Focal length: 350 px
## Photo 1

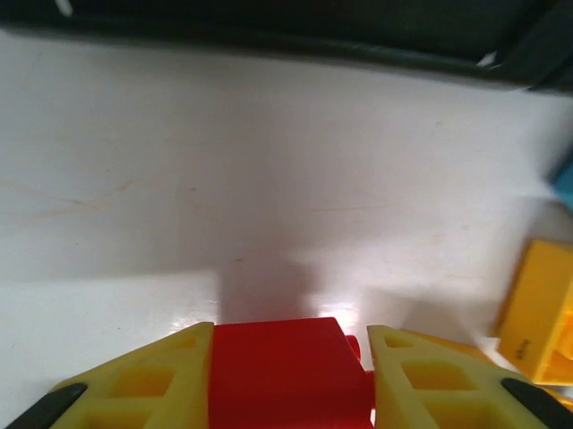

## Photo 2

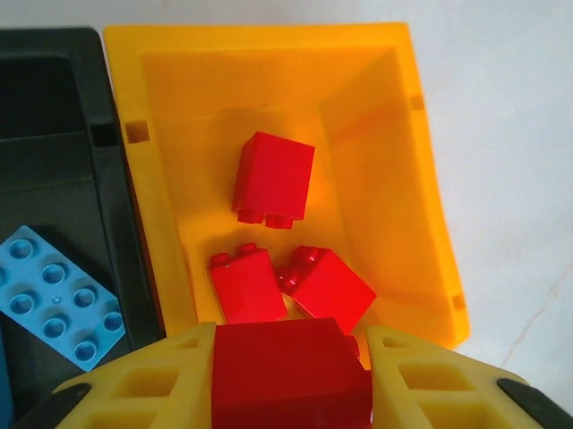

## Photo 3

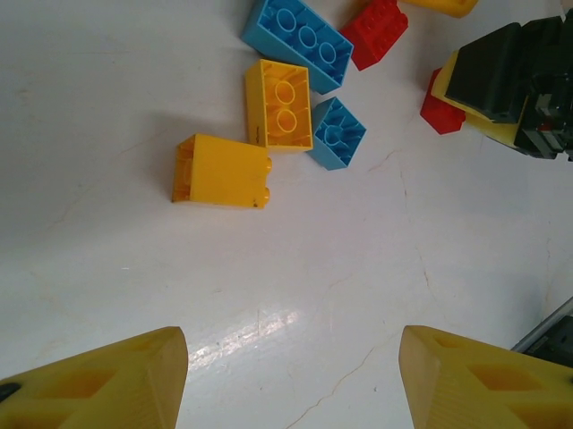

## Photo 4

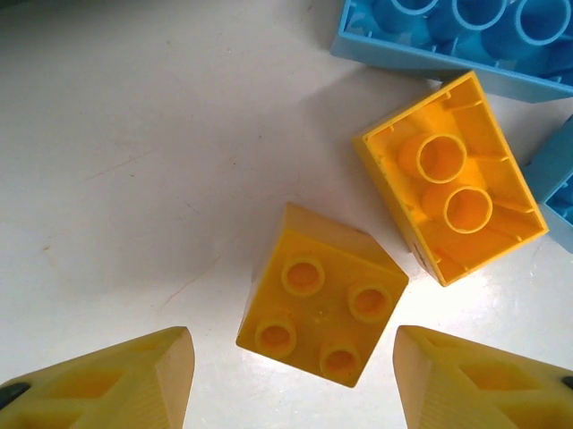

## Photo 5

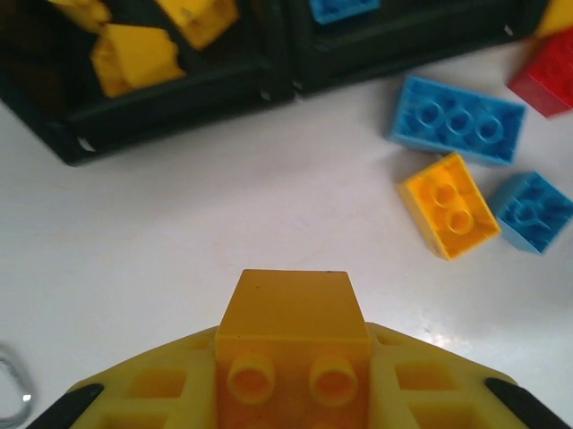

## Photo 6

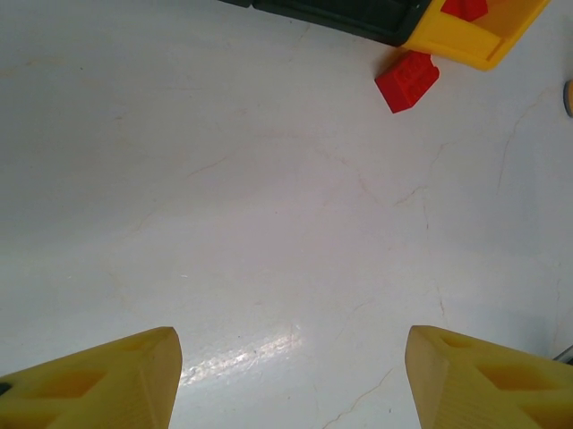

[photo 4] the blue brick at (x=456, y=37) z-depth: 8.8 cm
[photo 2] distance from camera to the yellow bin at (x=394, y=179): 16.7 cm
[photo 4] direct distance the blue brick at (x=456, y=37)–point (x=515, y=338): 10.4 cm
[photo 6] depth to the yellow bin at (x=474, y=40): 28.0 cm
